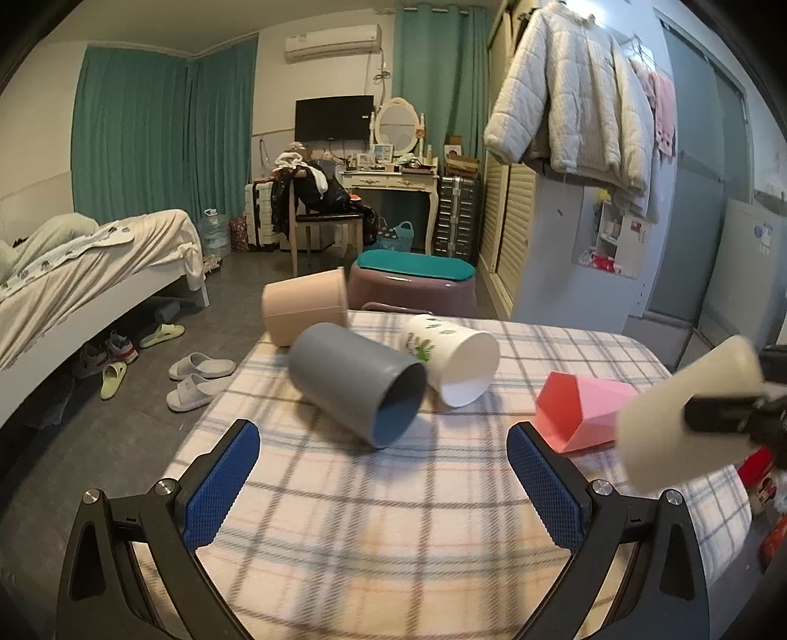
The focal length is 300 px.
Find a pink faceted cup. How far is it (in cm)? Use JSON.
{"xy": [581, 413], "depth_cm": 18.3}
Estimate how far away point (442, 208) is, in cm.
210.1
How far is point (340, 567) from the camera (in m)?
0.140
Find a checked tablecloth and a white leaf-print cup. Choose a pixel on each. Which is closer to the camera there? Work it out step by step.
Checked tablecloth: at (394, 517), depth ≈ 17.2 cm
White leaf-print cup: at (453, 362), depth ≈ 24.0 cm
Compare the depths: 17.2 < 24.0
Answer: checked tablecloth
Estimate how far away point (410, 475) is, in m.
0.203
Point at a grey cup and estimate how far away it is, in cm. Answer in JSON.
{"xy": [359, 384], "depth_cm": 20.2}
